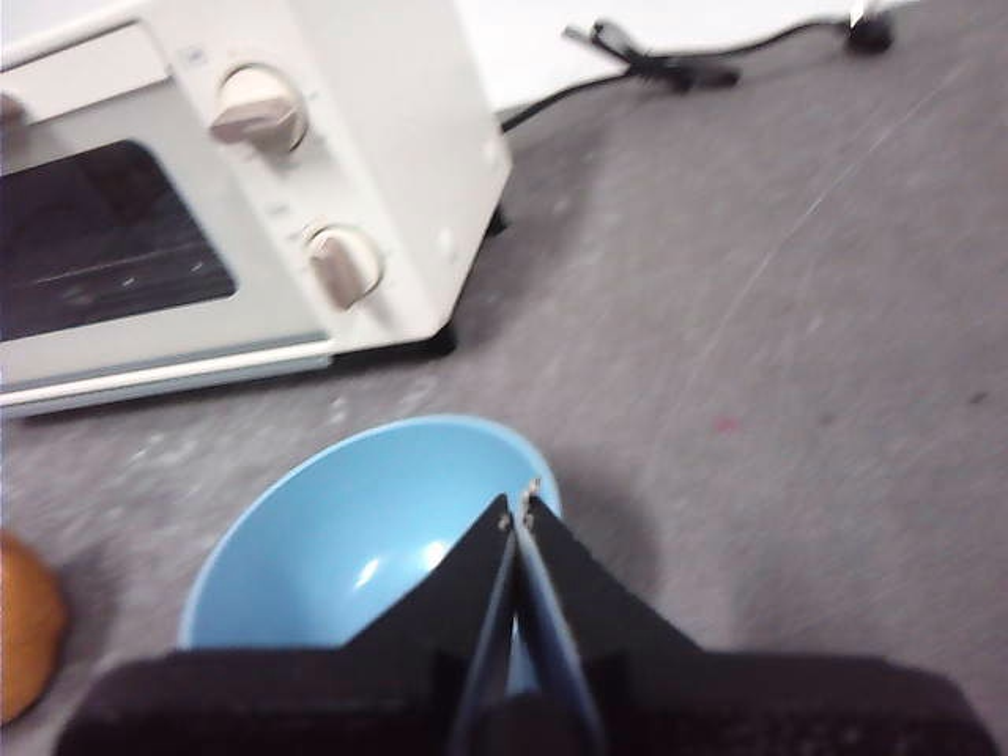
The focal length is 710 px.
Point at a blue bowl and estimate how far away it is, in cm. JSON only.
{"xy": [355, 526], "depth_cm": 27.6}
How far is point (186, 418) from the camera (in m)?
0.431
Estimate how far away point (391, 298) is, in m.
0.353
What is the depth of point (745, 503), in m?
0.262
